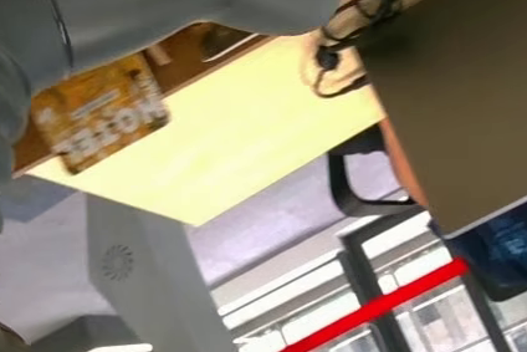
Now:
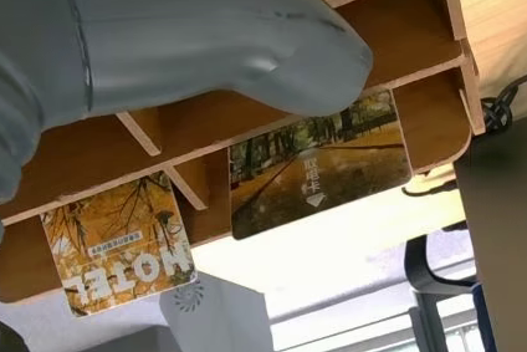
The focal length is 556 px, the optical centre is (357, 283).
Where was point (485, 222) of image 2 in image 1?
[393, 97]
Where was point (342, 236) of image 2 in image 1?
[266, 153]
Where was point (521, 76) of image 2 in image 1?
out of view
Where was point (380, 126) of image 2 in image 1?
out of view
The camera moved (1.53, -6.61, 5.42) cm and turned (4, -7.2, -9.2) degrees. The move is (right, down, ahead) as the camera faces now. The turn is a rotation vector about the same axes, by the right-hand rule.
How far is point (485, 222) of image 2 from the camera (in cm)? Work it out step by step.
Match in image 1: (393, 97)
Lens distortion: small
With the camera's turn undone = (393, 97) rotated by (-4, 7.2, 9.2) degrees = (489, 150)
Disparity in y = 150 - 222 = -72 px
Pixels from centre = 150 - 283 = -133 px
Depth = (focal length × move down - pixels from centre × move ahead) / disparity = (556 × (-6.61) - (-133) × 5.42) / (-72) = (-3675.16 - (-720.86)) / (-72) = -2954.3 / (-72) = 41.0 cm
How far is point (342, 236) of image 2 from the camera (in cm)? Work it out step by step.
Match in image 1: (266, 153)
Lens distortion: small
With the camera's turn undone = (266, 153) rotated by (-4, 7.2, 9.2) degrees = (355, 187)
Disparity in y = 187 - 236 = -49 px
Pixels from centre = 187 - 283 = -96 px
Depth = (focal length × move down - pixels from centre × move ahead) / disparity = (556 × (-6.61) - (-96) × 5.42) / (-49) = (-3675.16 - (-520.32)) / (-49) = -3154.84 / (-49) = 64.4 cm
